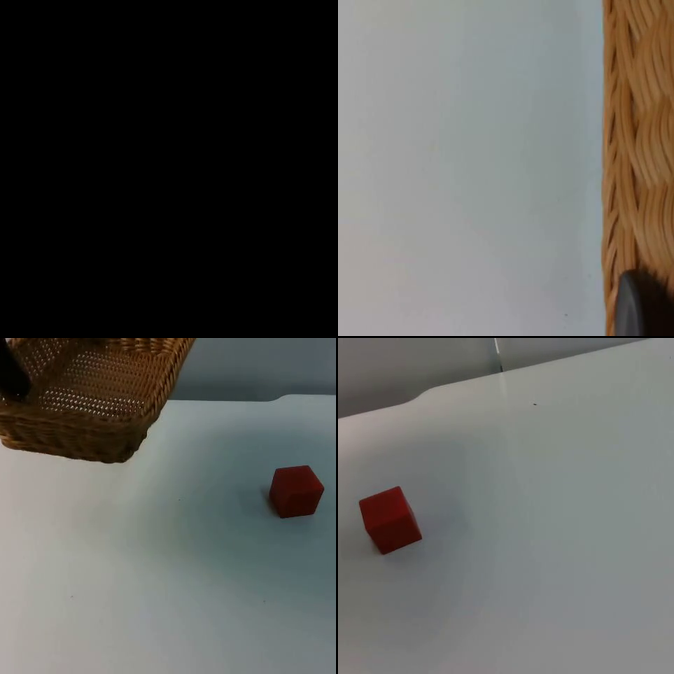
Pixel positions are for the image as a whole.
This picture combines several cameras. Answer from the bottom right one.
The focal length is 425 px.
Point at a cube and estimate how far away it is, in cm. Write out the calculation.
Pixel: (390, 520)
Endpoints: (378, 493), (399, 547)
Apparent span = √((399 − 378)² + (547 − 493)²) = 58 px
Actual span ≈ 6.8 cm
Depth = focal length × actual span / apparent span = 425 × 6.8 / 58 = 49.8 cm
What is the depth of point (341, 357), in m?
0.695
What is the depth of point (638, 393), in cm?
68.0
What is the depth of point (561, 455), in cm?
60.0
